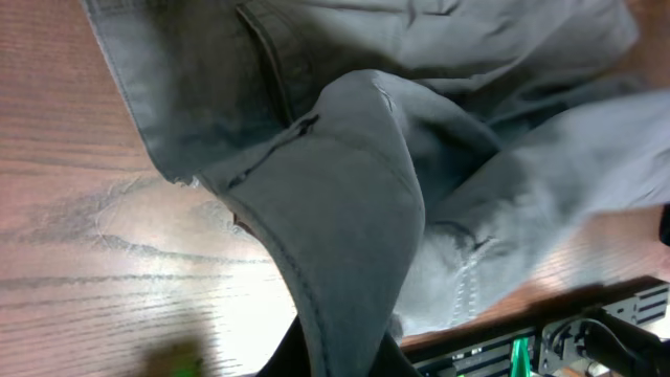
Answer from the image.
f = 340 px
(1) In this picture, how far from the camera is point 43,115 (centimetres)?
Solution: Roughly 21.7 cm
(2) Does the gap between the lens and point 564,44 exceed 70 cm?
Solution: No
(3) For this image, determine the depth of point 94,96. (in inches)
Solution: Roughly 8.9 in
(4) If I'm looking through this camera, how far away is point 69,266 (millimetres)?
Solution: Roughly 235 mm
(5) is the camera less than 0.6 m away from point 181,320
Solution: Yes
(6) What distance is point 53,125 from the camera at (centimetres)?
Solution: Roughly 22.0 cm
